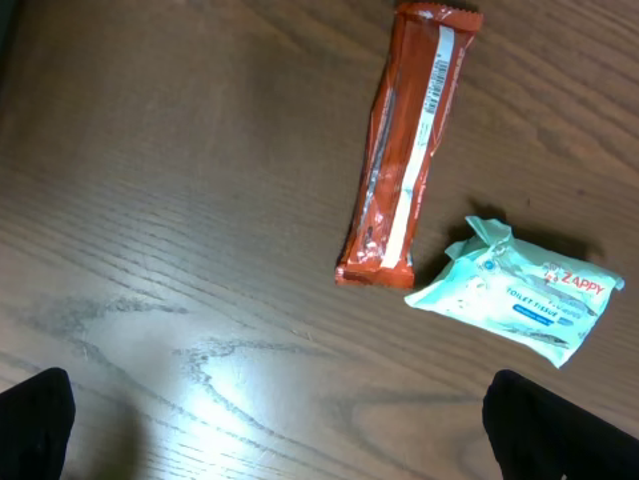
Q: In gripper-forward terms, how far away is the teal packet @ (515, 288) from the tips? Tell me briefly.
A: 16.7 cm forward.
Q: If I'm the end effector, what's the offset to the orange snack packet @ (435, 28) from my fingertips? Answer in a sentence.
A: Head 9.4 cm to the right, 7.3 cm up and 21.1 cm forward.
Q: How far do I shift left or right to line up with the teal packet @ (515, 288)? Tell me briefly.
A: Roughly 15.5 cm to the right for the teal packet @ (515, 288).
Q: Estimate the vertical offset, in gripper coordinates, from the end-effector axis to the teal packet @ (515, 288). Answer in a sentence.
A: The TCP, moving up or down in the gripper's frame to center on the teal packet @ (515, 288), needs to go 7.9 cm down.
